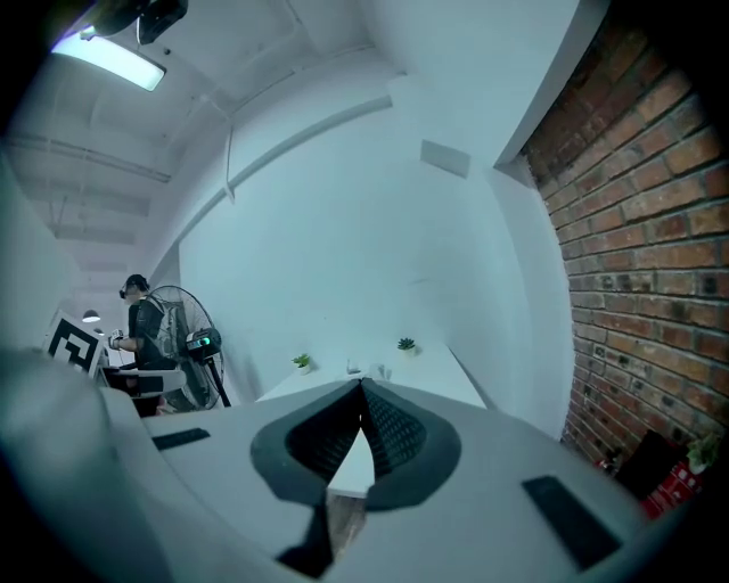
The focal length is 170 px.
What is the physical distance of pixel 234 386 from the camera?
3.293ft

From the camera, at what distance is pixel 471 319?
0.653 m

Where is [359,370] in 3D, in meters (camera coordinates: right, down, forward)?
(-0.021, 0.268, 0.565)

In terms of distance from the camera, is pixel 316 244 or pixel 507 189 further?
pixel 316 244

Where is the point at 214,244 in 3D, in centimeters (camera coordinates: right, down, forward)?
(-108.0, -35.1, 97.9)

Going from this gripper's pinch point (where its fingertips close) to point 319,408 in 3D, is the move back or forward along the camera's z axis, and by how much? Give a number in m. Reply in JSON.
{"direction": "back", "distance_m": 0.032}

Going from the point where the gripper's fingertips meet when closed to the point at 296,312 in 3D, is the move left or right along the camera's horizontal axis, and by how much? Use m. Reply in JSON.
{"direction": "left", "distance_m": 0.341}

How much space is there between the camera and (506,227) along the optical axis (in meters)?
0.477

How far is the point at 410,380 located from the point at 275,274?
81.2 centimetres

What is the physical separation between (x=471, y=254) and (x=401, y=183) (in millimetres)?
436

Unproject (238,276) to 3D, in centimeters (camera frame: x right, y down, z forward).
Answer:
(-78.5, -10.5, 92.5)

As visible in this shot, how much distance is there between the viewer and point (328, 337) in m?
0.803

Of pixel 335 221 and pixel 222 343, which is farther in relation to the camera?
pixel 222 343

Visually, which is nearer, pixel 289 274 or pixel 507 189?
pixel 507 189

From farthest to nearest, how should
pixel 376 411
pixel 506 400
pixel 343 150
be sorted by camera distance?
pixel 343 150, pixel 506 400, pixel 376 411

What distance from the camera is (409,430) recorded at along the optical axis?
2.47 inches

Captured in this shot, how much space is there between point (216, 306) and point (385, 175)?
1344 mm

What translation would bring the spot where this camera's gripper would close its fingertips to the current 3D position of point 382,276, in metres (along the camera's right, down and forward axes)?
(0.079, -0.126, 0.628)

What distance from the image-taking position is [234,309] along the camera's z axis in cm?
94.8

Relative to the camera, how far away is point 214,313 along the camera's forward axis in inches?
39.67

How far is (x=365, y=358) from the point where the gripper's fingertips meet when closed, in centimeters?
70.4

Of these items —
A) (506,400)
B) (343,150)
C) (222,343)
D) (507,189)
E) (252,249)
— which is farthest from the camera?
(222,343)

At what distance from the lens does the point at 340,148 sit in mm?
747

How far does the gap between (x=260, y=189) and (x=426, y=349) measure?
127.4 centimetres

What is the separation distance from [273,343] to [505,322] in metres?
1.153

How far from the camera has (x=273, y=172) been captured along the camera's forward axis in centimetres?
84.1

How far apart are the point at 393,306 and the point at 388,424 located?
66.3 cm
